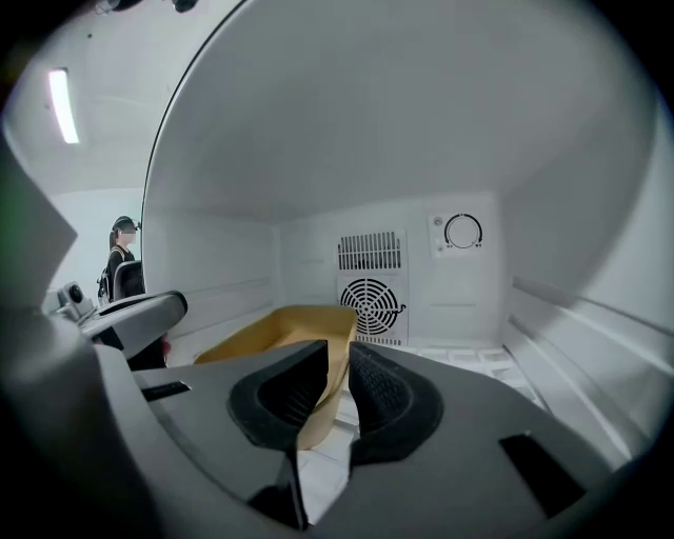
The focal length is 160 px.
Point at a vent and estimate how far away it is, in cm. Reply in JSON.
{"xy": [365, 252], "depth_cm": 21.5}
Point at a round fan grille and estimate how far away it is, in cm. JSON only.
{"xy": [373, 300], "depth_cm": 21.7}
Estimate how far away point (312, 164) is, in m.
0.11
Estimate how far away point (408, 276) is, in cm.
19.3
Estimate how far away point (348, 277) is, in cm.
23.1
